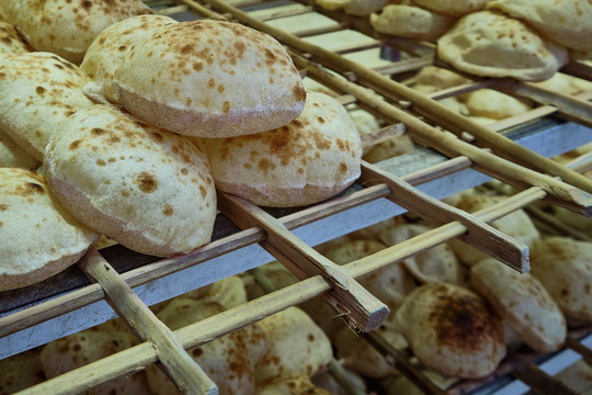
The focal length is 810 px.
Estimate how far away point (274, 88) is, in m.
0.676
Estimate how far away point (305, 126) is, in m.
0.730
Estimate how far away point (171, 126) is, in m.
0.669
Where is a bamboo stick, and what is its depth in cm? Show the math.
Location: (309, 264)
Edge pixels: (219, 192), (382, 324)
Size in pixels = sqrt((382 - 219)**2 + (324 - 192)**2) = 210 px
Real size ~ 16.0 cm
Depth = focal length * real size / size in pixels = 810 * 16.0 / 210 = 61.7 cm
